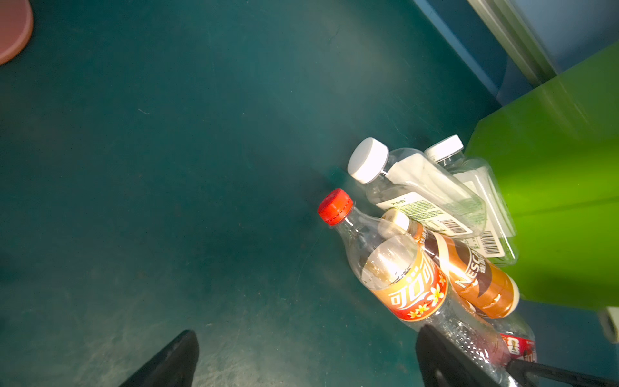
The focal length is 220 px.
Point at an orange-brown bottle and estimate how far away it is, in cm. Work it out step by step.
Position in the image: (480, 282)
Opposite edges: (397, 209), (512, 311)
Apparent span = √((512 − 397)² + (311 − 209)²) = 154 px
Actual span ≈ 15.2 cm
Distance from the camera = focal length × actual span / apparent span = 220 × 15.2 / 154 = 21.7 cm
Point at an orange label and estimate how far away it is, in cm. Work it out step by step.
Position in the image: (413, 297)
Opposite edges: (391, 311), (439, 270)
Apparent span = √((439 − 391)² + (311 − 270)²) = 63 px
Actual span ≈ 5.4 cm
Distance from the camera = focal length × actual span / apparent span = 220 × 5.4 / 63 = 18.9 cm
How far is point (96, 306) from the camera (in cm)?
14.0
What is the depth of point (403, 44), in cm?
32.9
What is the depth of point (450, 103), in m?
0.358
